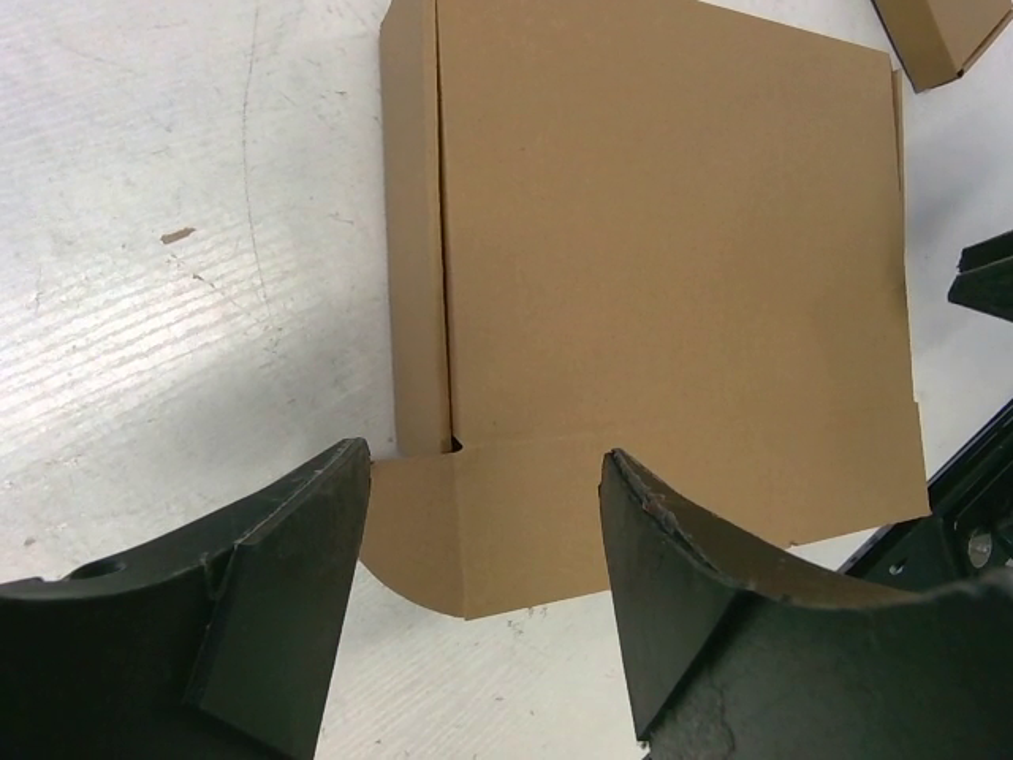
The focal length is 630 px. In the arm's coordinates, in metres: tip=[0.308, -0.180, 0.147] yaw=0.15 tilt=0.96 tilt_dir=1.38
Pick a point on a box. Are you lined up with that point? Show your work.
Box: pixel (644, 205)
Where the gripper would land if lowered straight down: (363, 426)
Error right in the picture ≈ 0.100 m
Error up in the picture ≈ 0.092 m
Picture right, in the arm's axes = (cos(yaw), sin(yaw)) = (cos(0.15), sin(0.15)) = (0.989, 0.149)
Picture up, in the arm's axes = (-sin(yaw), cos(yaw)) = (-0.149, 0.989)
Move = error right * picture right + error up * picture up = 0.100 * (0.989, 0.149) + 0.092 * (-0.149, 0.989) = (0.085, 0.106) m
New position = tip + move = (0.308, -0.180) + (0.085, 0.106) = (0.393, -0.074) m
Length of the move = sqrt(0.085^2 + 0.106^2) = 0.136 m
Lined up (within 0.02 m)? 0.136 >= 0.02, so no
